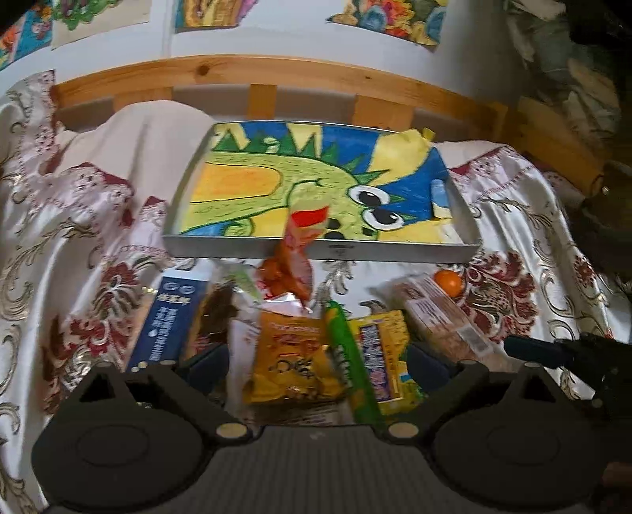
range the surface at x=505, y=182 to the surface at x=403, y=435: 0.457 m
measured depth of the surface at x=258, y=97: 0.431 m
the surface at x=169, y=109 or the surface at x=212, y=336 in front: the surface at x=212, y=336
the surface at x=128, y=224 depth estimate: 0.302 m
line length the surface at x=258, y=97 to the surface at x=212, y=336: 0.418 m
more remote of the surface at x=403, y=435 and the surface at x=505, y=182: the surface at x=505, y=182
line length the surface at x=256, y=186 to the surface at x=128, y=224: 0.174 m
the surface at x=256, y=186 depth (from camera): 0.368 m
